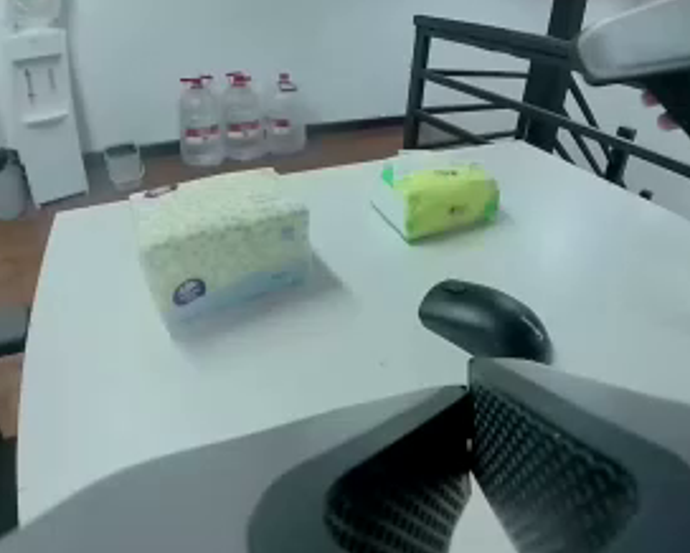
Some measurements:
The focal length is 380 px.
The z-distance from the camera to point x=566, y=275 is 36cm.
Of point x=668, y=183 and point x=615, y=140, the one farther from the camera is point x=668, y=183.
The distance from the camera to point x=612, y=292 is 33cm.
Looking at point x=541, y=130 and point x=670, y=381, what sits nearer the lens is point x=670, y=381.
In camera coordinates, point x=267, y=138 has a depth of 221cm.
